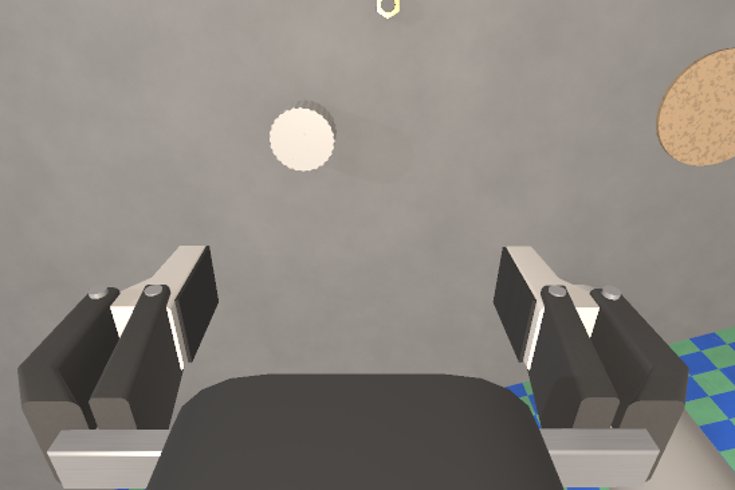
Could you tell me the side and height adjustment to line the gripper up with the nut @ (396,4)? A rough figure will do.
3 centimeters to the right, 8 centimeters up
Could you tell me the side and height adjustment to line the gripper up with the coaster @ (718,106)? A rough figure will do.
29 centimeters to the right, 0 centimeters up
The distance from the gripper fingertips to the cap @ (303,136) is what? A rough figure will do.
~21 centimeters
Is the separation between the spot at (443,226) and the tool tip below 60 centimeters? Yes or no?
yes
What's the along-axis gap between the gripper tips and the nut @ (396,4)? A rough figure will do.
~23 centimeters
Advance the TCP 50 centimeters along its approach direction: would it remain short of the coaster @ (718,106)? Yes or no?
no
